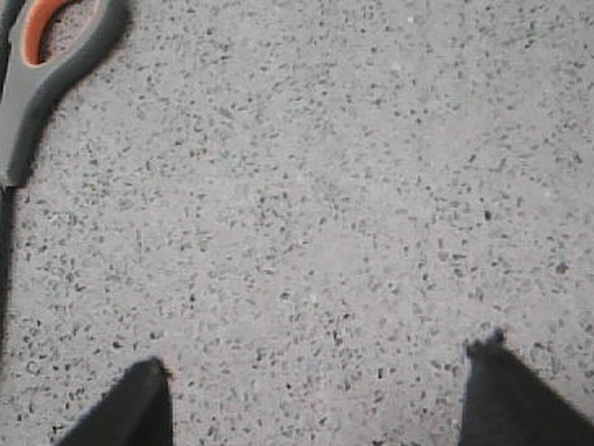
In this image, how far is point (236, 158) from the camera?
0.920 feet

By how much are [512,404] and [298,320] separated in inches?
6.12

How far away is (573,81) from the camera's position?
0.860 feet

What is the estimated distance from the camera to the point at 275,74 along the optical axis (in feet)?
0.96

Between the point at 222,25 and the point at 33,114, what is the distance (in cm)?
7.8

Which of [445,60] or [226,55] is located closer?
[445,60]

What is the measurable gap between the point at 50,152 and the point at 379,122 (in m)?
0.12

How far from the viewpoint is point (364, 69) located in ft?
0.93

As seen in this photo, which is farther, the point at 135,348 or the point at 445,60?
the point at 445,60

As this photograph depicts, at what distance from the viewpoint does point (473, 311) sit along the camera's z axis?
0.774ft

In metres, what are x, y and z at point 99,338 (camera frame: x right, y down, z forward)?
(-0.063, 0.037, 0.262)

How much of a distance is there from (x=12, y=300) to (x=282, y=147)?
0.10m

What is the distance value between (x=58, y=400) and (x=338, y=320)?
0.09 m

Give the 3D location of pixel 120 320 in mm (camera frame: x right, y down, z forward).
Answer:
(-57, 31, 263)

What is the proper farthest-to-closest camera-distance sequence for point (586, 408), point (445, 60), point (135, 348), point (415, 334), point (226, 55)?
point (226, 55) > point (445, 60) > point (135, 348) > point (415, 334) > point (586, 408)

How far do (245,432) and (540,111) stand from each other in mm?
137

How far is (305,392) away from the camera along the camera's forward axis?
9.34 inches

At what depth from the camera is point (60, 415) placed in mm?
253

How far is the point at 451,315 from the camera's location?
23.7 cm

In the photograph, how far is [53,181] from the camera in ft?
0.97

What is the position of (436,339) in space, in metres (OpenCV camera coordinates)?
(0.041, 0.034, 0.235)

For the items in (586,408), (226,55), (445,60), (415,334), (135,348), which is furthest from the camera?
(226,55)

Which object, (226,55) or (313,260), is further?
(226,55)
